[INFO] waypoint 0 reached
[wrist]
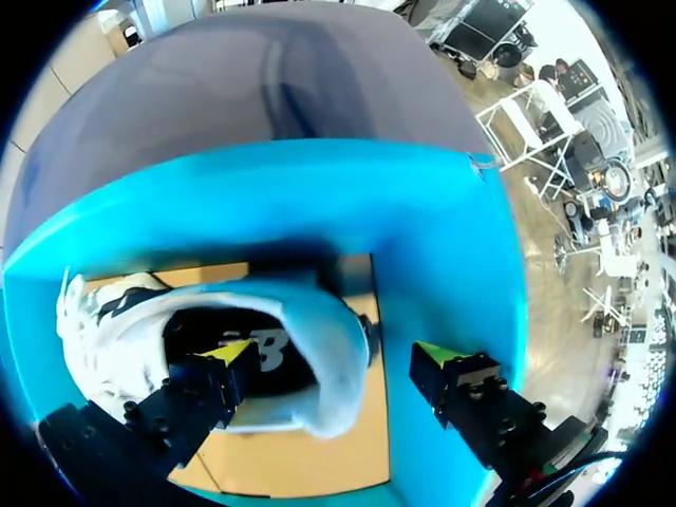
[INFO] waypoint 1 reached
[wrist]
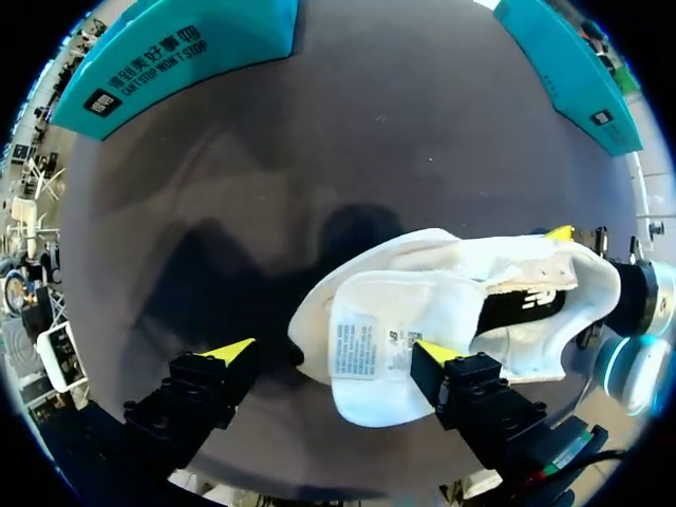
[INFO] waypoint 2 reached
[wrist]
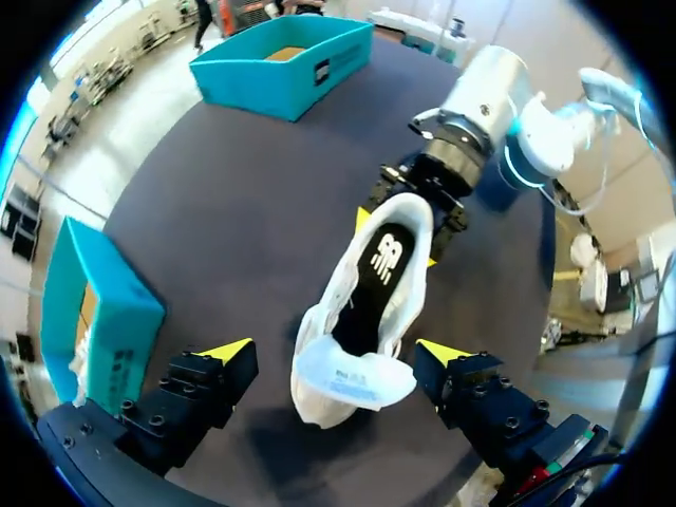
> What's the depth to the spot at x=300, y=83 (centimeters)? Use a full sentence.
The spot at x=300, y=83 is at a depth of 30.7 cm.
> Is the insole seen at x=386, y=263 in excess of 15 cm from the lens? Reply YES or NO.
YES.
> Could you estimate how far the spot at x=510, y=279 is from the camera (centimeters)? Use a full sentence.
The spot at x=510, y=279 has a depth from the camera of 31.0 cm.
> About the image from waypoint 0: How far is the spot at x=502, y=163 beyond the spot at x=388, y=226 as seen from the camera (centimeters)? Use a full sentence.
The additional distance from the camera to the spot at x=502, y=163, beyond the spot at x=388, y=226, is 113.0 cm.
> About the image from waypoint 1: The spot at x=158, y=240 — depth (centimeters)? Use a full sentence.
By my estimate, the spot at x=158, y=240 is 18.2 cm from the camera.
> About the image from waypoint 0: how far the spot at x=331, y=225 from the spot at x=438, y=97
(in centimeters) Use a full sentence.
The estimated distance from the spot at x=438, y=97 to the spot at x=331, y=225 is 31.8 cm.
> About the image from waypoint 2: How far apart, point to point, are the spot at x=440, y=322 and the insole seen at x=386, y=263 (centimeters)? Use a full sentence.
Going straight from the spot at x=440, y=322 to the insole seen at x=386, y=263 covers 12.8 cm.
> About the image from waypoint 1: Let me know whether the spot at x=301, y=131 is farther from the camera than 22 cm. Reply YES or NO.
NO.
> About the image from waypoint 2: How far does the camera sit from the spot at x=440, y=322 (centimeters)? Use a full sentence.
From where the picture was taken, the spot at x=440, y=322 is about 29.2 cm away.
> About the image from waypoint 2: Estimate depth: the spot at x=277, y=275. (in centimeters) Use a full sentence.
Relative to the camera, the spot at x=277, y=275 sits at a depth of 30.3 cm.
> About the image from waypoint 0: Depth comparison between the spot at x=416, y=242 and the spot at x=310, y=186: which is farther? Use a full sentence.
Of the spot at x=416, y=242 and the spot at x=310, y=186, the more distant from the viewpoint is the spot at x=416, y=242.
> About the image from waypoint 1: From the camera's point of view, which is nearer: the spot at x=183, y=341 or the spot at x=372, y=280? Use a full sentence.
Measured from the camera, the closer of the spot at x=183, y=341 and the spot at x=372, y=280 is the spot at x=372, y=280.
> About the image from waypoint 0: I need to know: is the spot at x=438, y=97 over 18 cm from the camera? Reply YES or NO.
YES.
